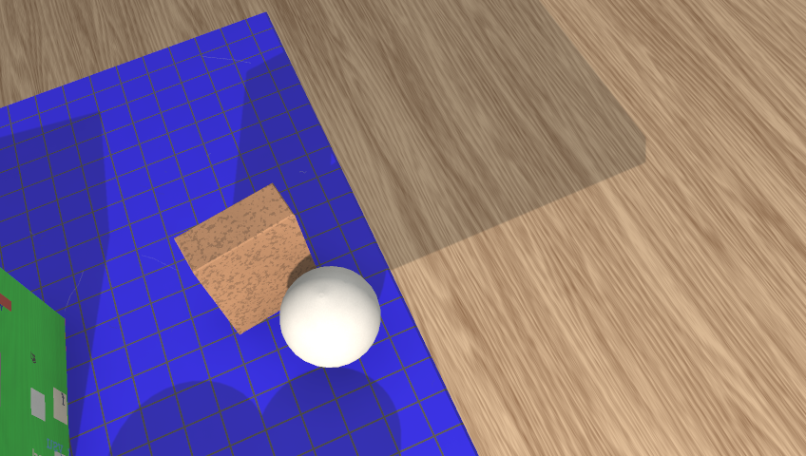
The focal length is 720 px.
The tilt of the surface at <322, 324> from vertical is 57 degrees.
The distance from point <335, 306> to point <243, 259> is 2.5 inches.
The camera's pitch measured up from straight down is 30 degrees.
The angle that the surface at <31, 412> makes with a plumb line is 0 degrees.
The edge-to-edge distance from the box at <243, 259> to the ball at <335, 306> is 0.3 inches.
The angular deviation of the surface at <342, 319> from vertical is 54 degrees.
